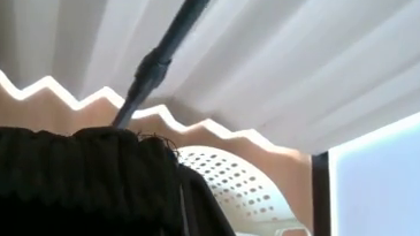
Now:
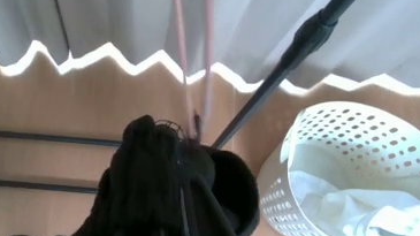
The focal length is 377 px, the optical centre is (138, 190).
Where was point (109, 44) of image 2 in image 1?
out of view
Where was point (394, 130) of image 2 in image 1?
[252, 179]
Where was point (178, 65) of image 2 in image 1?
[69, 91]
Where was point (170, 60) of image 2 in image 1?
[60, 87]
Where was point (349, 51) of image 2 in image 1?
[221, 104]
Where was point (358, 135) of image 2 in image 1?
[225, 180]
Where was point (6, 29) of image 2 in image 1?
out of view
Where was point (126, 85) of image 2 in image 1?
[10, 109]
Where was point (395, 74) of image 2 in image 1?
[261, 130]
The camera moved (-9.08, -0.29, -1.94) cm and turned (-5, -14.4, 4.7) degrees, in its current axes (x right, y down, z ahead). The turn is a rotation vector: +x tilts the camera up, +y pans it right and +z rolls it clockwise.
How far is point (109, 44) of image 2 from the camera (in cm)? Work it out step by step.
Same point in image 1: out of view, so can't triangulate
Depth: about 121.3 cm
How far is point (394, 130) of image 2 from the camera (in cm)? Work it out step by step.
Same point in image 1: (252, 179)
Lens distortion: small
Without the rotation = (252, 179) rotated by (5, 14.4, -4.7) degrees = (365, 128)
Disparity in x = 365 - 394 = -29 px
Pixels from centre = 365 - 138 = 227 px
Depth = (focal length * move right - pixels from centre * move ahead) / disparity = (377 * (-9.08) - 227 * (-1.94)) / (-29) = (-3423.16 - (-440.38)) / (-29) = -2982.78 / (-29) = 102.9 cm
